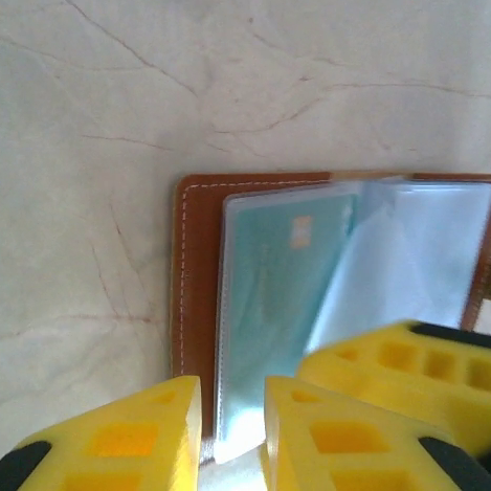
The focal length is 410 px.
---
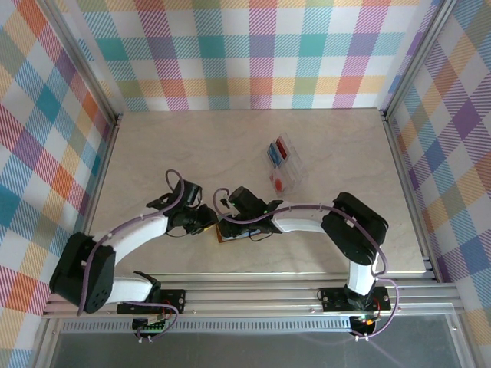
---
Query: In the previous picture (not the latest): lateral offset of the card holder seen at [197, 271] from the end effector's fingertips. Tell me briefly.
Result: 1.0 centimetres left, roughly.
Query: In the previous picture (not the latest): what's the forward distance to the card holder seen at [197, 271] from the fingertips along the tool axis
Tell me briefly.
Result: The card holder seen at [197, 271]: 4.0 centimetres.
